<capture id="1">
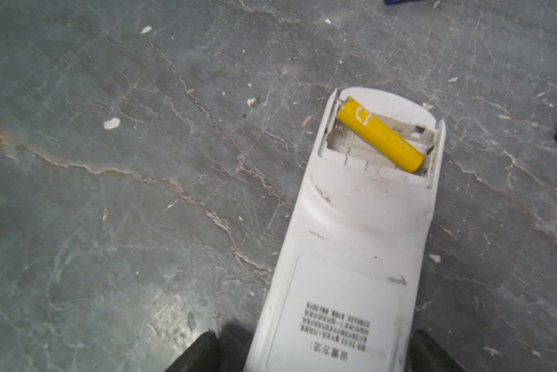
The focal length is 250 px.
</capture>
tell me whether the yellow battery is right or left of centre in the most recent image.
right

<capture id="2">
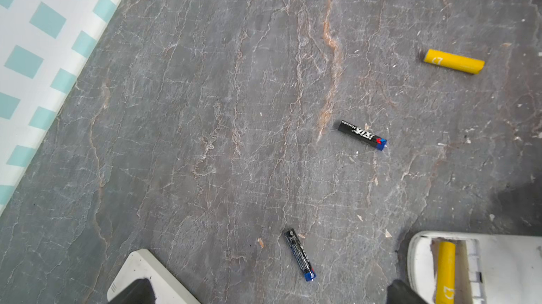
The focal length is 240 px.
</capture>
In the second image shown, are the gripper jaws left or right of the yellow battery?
left

